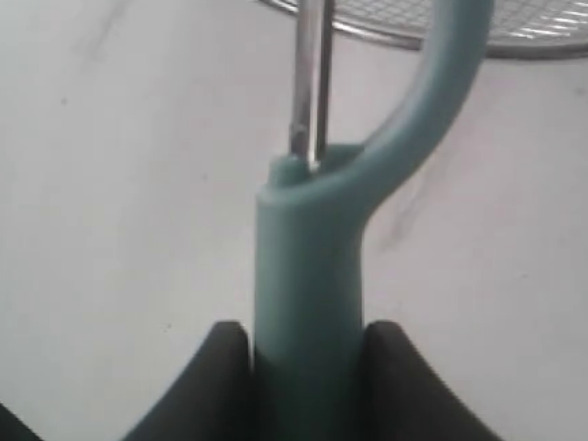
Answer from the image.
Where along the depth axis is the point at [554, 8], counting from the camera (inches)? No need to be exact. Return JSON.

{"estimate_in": 10}

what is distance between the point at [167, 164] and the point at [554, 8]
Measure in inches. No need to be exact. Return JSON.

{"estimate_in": 7}

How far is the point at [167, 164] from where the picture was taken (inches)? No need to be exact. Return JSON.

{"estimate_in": 13}

